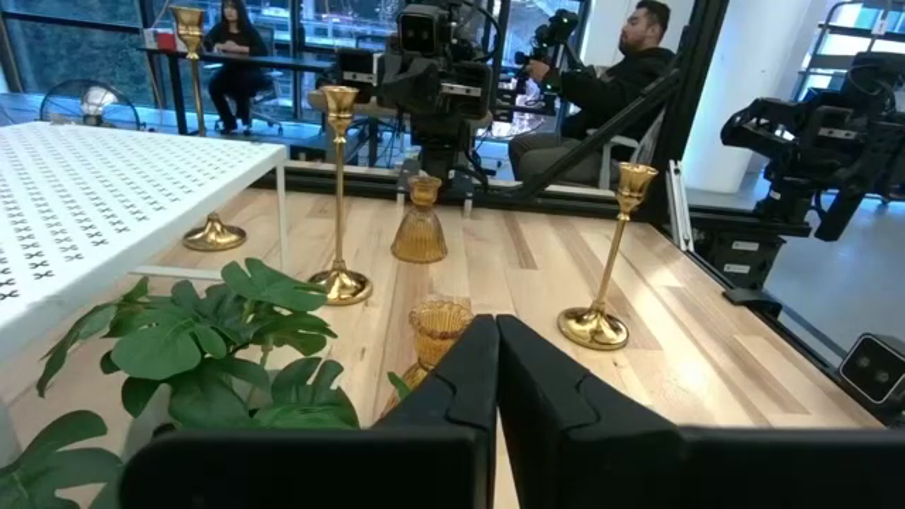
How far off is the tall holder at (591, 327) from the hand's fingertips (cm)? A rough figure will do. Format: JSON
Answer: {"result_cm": 35}
